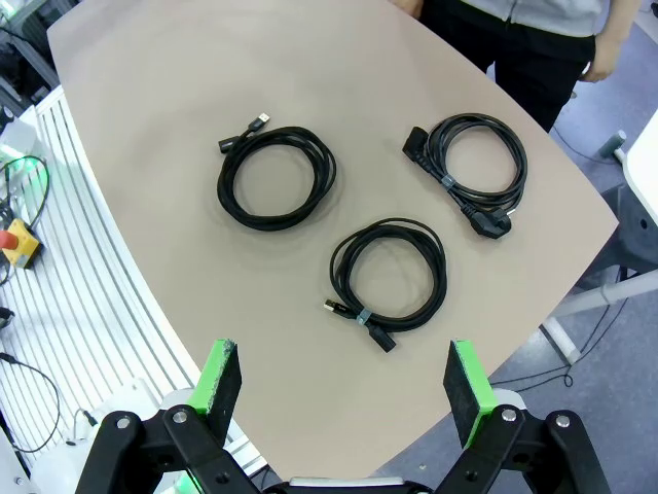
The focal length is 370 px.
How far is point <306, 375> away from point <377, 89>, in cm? 41.3
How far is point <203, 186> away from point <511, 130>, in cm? 44.5
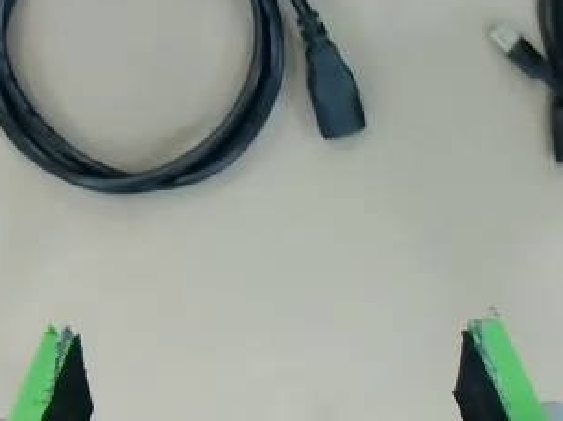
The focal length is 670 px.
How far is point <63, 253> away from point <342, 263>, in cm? 14.3
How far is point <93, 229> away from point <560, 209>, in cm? 25.3
